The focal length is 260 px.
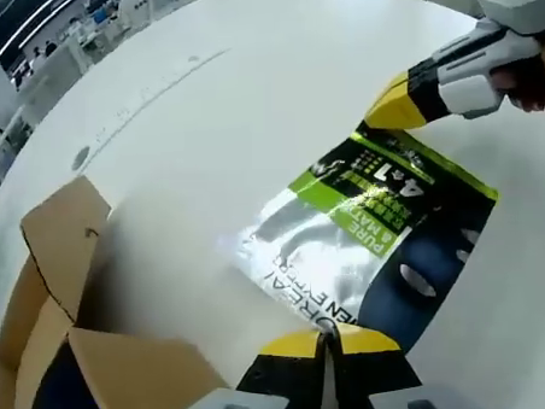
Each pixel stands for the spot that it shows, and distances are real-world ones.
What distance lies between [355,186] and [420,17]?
0.376 m

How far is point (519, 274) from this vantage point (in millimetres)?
99

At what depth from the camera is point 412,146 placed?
16.2 cm

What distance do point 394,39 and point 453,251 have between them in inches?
11.02

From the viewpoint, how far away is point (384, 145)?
0.168 metres

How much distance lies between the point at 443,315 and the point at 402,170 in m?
0.098

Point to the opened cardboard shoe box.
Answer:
(58, 334)

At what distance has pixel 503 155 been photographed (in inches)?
5.51

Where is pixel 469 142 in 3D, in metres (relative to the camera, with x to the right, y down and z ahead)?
(0.152, -0.052, 0.153)

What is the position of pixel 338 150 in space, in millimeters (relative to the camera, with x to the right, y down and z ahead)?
(46, -39, 175)

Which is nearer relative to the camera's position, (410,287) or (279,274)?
(410,287)

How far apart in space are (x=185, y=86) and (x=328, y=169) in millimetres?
227

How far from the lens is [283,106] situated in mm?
215

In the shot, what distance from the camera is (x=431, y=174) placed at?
5.84 inches

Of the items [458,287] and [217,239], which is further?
[217,239]

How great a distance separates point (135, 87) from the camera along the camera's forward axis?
336mm

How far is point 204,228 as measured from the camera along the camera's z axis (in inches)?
6.78

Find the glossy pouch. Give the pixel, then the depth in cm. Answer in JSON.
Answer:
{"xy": [378, 232], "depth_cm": 13.9}

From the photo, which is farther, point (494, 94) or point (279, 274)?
point (279, 274)
